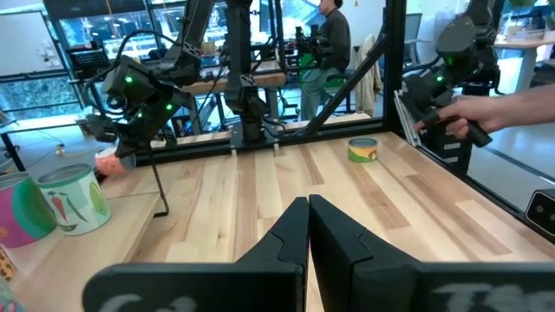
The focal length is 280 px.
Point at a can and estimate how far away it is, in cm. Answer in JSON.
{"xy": [70, 187], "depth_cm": 35.9}
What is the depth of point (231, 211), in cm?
48.3
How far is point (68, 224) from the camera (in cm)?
37.5
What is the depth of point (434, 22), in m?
3.512
